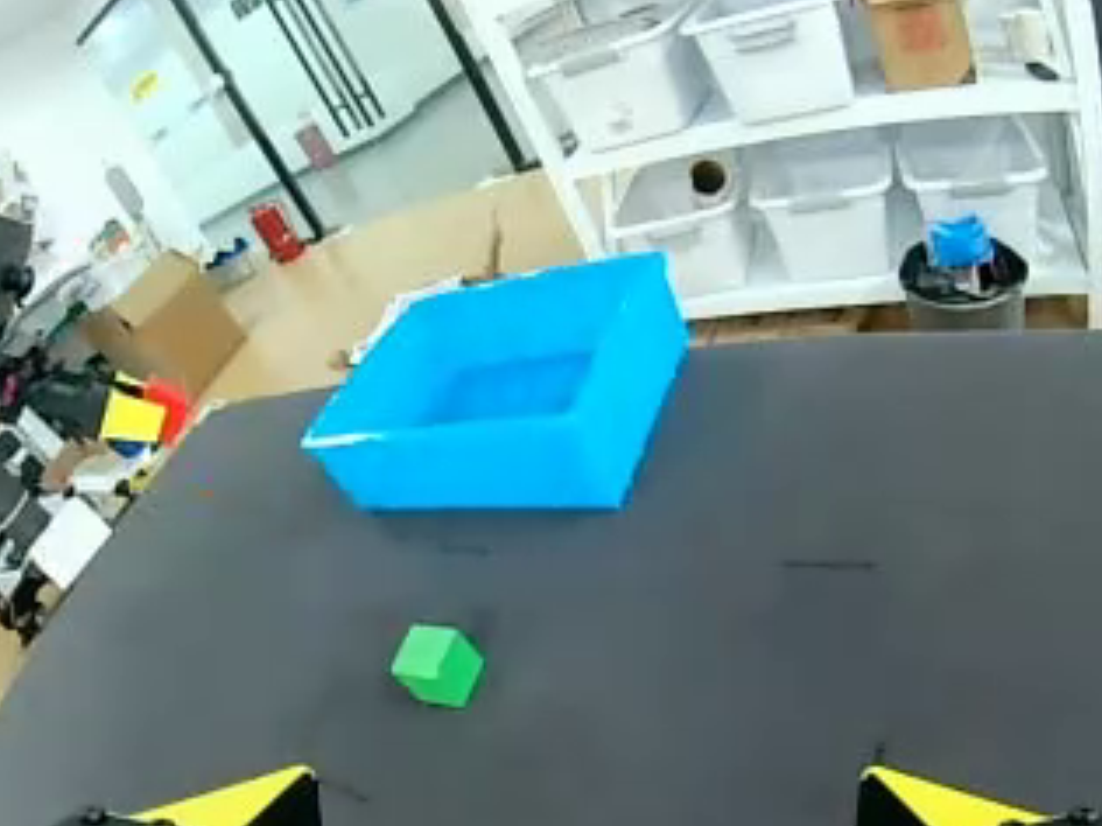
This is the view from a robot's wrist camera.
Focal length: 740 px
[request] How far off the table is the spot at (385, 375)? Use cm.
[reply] 5.1
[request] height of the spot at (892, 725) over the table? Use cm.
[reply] 0.0
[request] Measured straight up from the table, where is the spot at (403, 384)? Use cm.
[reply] 3.5
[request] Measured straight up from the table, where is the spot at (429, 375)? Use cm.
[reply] 2.1
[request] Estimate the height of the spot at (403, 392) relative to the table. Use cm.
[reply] 3.1
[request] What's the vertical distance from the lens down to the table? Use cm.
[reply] 27.6
